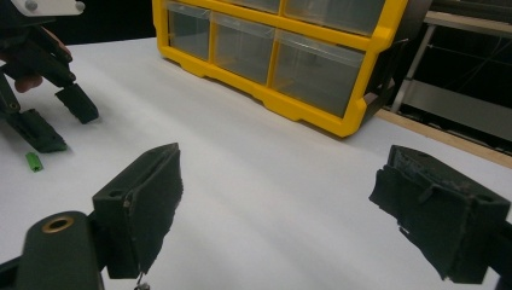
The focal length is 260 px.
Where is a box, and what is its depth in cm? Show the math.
Pixel: (316, 64)
Endpoints: (302, 100), (321, 41)
Size in the image = sqrt((321 - 302)^2 + (100 - 41)^2) = 62 px
True size: about 7.7 cm
Distance from the camera = focal length * true size / size in the image = 260 * 7.7 / 62 = 32.3 cm
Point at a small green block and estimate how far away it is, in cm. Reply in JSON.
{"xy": [34, 162], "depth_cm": 22.6}
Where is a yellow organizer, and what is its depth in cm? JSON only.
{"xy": [278, 48], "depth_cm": 34.4}
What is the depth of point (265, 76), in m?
0.38
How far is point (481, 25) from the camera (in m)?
0.92
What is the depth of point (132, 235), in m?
0.07
